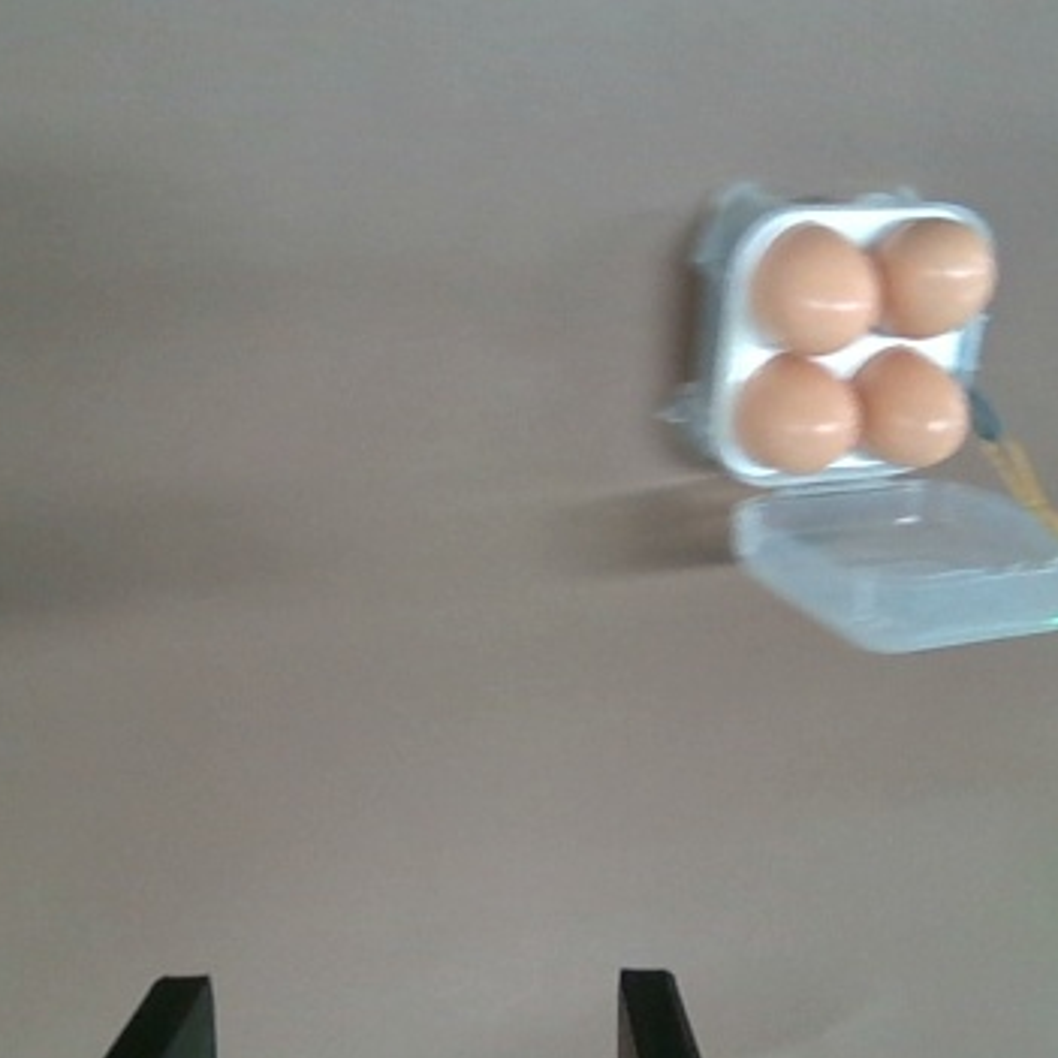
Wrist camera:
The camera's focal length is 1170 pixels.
### The tan egg located at (x=794, y=408) lands on which side, right or left, if the image is flipped top-to-bottom? Return JSON.
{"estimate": "right"}

### Because of the lid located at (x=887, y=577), which side of the frame is the safe lane, right or left? Return JSON.
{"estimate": "left"}

